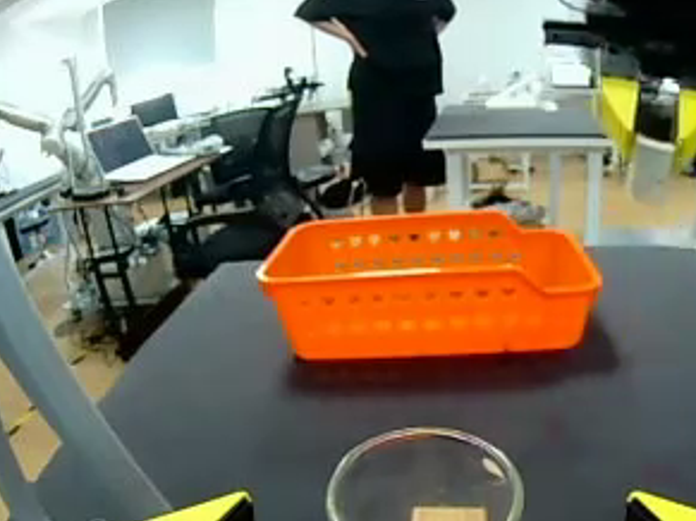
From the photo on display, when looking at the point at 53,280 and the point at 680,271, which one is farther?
the point at 53,280

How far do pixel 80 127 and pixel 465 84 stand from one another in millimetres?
3592

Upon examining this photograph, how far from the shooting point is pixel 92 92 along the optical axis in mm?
2932

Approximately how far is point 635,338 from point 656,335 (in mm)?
24

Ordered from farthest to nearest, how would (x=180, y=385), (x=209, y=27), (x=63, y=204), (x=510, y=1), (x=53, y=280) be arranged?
(x=209, y=27), (x=510, y=1), (x=53, y=280), (x=63, y=204), (x=180, y=385)

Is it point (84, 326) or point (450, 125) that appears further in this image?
point (84, 326)

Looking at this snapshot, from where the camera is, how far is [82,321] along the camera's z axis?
259.6cm

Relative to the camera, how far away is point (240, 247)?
1719mm

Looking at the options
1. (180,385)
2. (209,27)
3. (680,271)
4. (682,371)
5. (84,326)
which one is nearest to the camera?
(682,371)

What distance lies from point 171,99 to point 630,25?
231.75 inches

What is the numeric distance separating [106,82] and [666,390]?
11.575 feet

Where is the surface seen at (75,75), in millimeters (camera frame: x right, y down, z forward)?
(-1623, -1100, 2526)

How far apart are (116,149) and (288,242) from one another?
1914 millimetres

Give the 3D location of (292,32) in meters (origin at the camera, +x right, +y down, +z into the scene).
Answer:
(-0.650, -2.408, 4.977)

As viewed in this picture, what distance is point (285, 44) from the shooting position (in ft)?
16.54

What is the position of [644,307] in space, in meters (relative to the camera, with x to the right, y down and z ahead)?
(0.307, 0.044, 0.463)

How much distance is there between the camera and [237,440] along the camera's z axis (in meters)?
0.37

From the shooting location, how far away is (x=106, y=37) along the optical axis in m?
5.37

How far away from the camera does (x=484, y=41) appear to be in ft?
15.14

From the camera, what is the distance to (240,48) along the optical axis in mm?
5151

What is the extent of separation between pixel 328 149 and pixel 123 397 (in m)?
3.74

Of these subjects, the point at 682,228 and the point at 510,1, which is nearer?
the point at 682,228

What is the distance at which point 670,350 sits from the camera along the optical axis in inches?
15.16
